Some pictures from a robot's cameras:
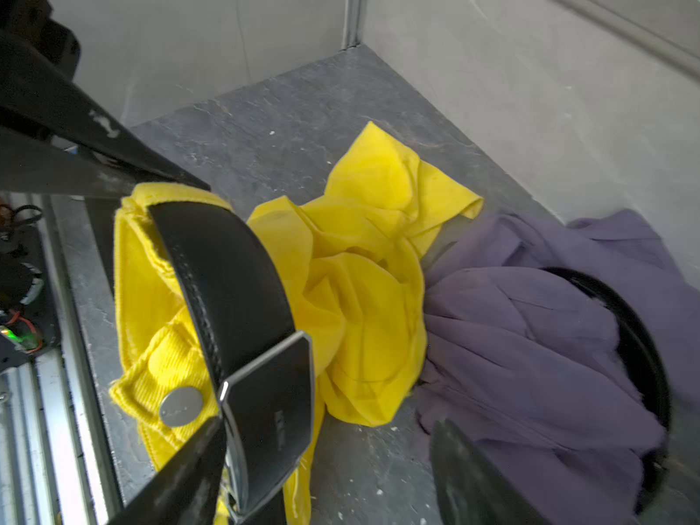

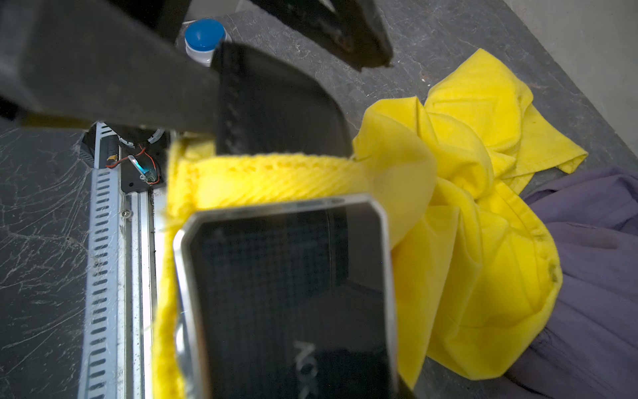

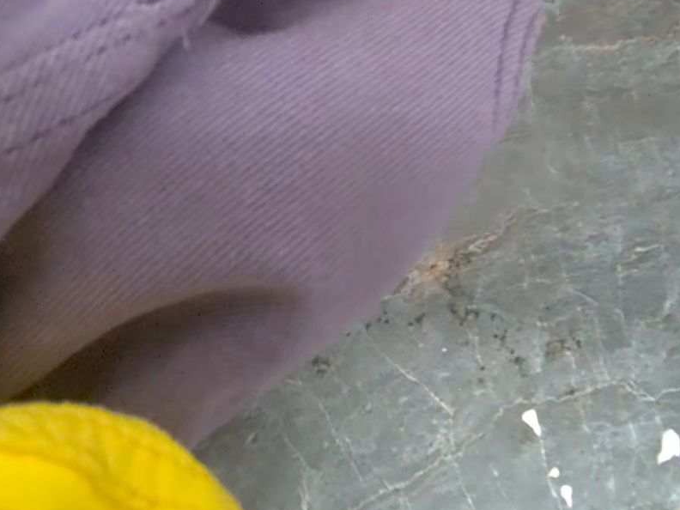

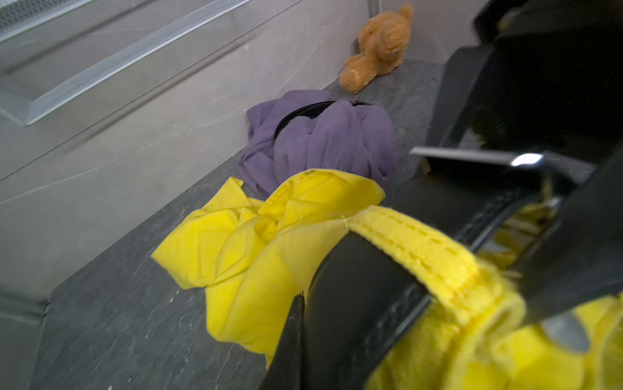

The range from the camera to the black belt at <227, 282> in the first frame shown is 0.108m.
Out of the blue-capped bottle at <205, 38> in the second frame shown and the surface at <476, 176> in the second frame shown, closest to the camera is the surface at <476, 176> in the second frame shown.
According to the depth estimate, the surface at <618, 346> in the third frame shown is 0.206m from the camera.
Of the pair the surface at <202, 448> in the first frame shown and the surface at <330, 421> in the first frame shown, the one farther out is the surface at <330, 421> in the first frame shown.
